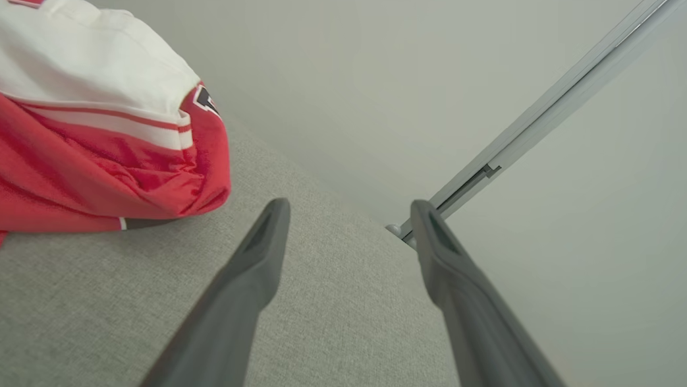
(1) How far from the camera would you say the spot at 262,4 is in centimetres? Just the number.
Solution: 61.3
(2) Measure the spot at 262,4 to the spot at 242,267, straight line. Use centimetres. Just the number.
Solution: 66.7
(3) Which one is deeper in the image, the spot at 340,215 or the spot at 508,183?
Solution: spot at 508,183
